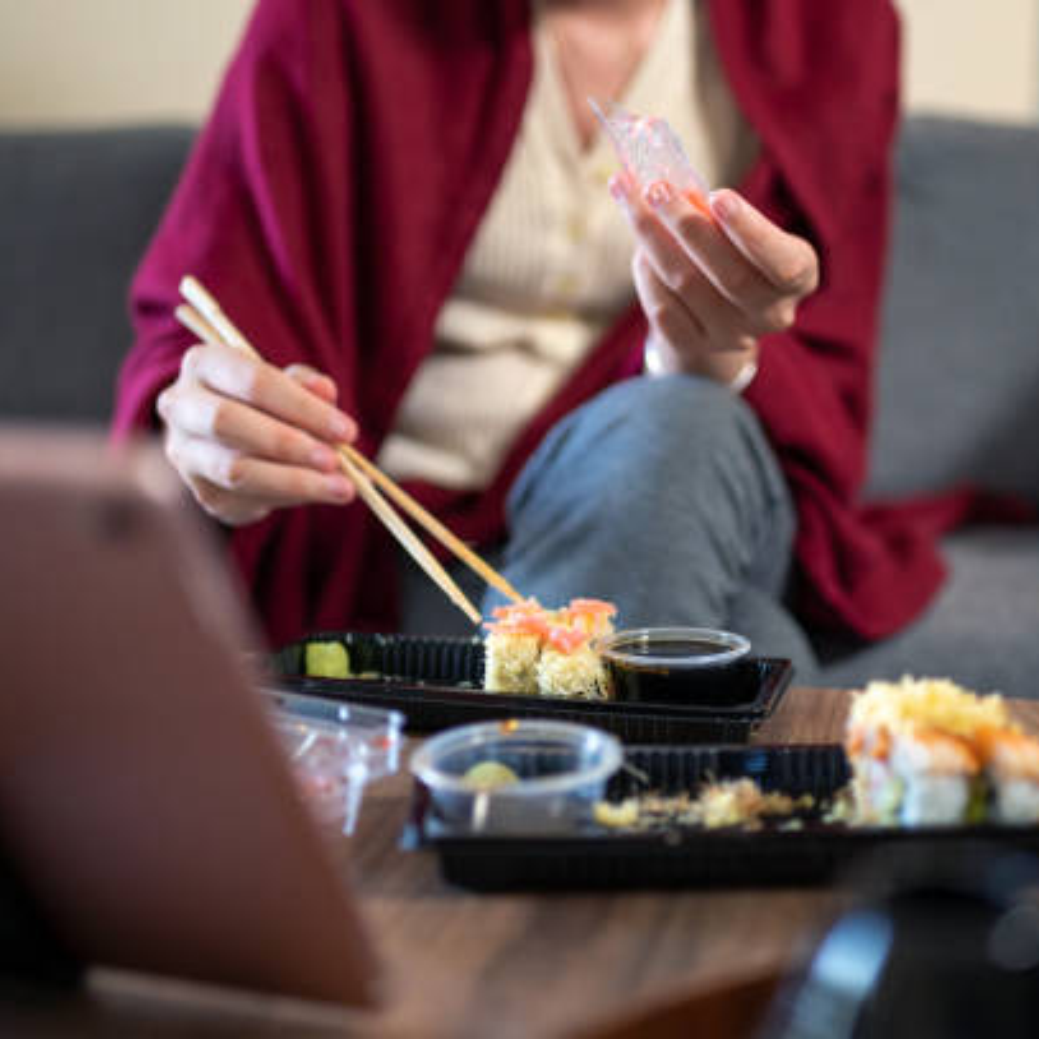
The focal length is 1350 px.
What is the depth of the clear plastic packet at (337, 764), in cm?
66.3
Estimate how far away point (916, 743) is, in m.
0.605
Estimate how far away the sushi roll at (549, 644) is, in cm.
81.9
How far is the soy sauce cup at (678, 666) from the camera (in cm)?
79.1
